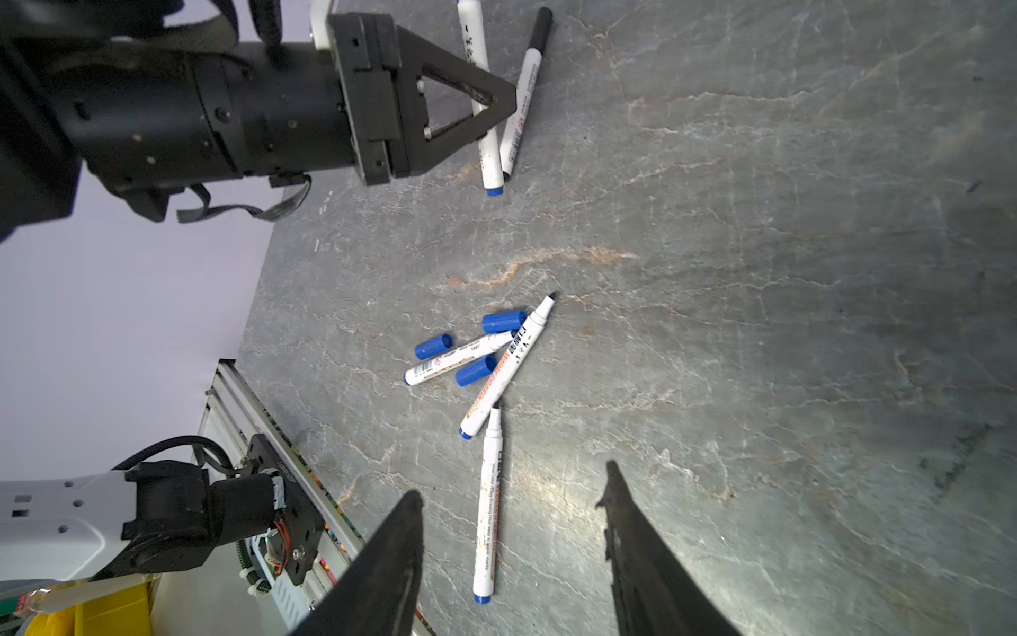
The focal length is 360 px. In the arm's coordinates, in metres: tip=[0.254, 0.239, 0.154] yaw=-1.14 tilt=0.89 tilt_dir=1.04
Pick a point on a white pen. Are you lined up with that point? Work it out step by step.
White pen: at (534, 323)
Where the gripper would land, going straight down: (651, 445)
Gap right in the picture ≈ -0.071 m
Gap up in the picture ≈ 0.073 m
Picture right, in the arm's axes = (cos(yaw), sin(yaw)) = (cos(-1.14), sin(-1.14)) = (0.418, -0.909)
Picture up, in the arm's axes = (-sin(yaw), cos(yaw)) = (0.909, 0.418)
Move = gap right · picture right + gap up · picture up = -0.071 · (0.418, -0.909) + 0.073 · (0.909, 0.418) = (0.037, 0.095) m
New position = tip + move = (0.254, 0.239) + (0.037, 0.095) = (0.291, 0.334) m
Length of the move = √(0.037² + 0.095²) = 0.102 m
Lined up (within 0.02 m)? 0.102 ≥ 0.02, so no
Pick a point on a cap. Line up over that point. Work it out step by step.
Cap: at (439, 345)
Where the gripper would land, going straight down: (651, 445)
Gap right in the picture ≈ -0.168 m
Gap up in the picture ≈ 0.066 m
Picture right, in the arm's axes = (cos(yaw), sin(yaw)) = (cos(-1.14), sin(-1.14)) = (0.418, -0.909)
Picture up, in the arm's axes = (-sin(yaw), cos(yaw)) = (0.909, 0.418)
Move = gap right · picture right + gap up · picture up = -0.168 · (0.418, -0.909) + 0.066 · (0.909, 0.418) = (-0.010, 0.180) m
New position = tip + move = (0.254, 0.239) + (-0.010, 0.180) = (0.244, 0.419) m
Length of the move = √((-0.010)² + 0.180²) = 0.180 m
Already lined up (within 0.02 m)? 0.180 ≥ 0.02, so no
